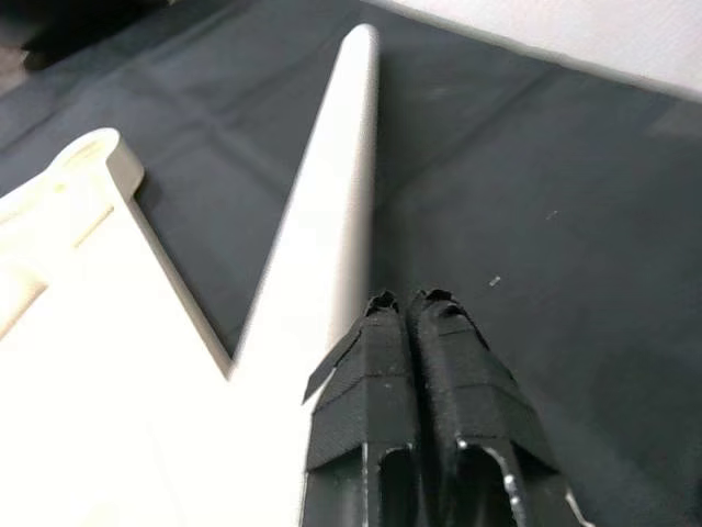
does the camera sit more than 40 centimetres from pixel (x=454, y=243)
Answer yes or no.
=> no
Next, the distance between pixel (x=454, y=243) and pixel (x=328, y=366). In cm, please. Roughly is fine. Spell it out.
=> fourteen centimetres
How far is pixel (x=128, y=164) from me, looking through this camera (cm)? Roughly is fine. Spell it out.
=> thirty-two centimetres
Q: distance between pixel (x=391, y=414) and pixel (x=624, y=478) (cm)? Roughly is fine. Spell it out.
=> twelve centimetres
the depth at pixel (x=391, y=414) (cm)? Roughly is fine. Spell it out.
=> six centimetres
Would you say pixel (x=624, y=478) sits under 20 centimetres away from the camera? Answer yes or no.
=> yes
what depth is pixel (x=328, y=366) at
In cm, please. Roughly is fine. Spell it out.
=> nine centimetres
Estimate the distance that separates pixel (x=14, y=168) and pixel (x=614, y=443). In cm, please. Roughly is fine. Spell it out.
=> fifty-one centimetres
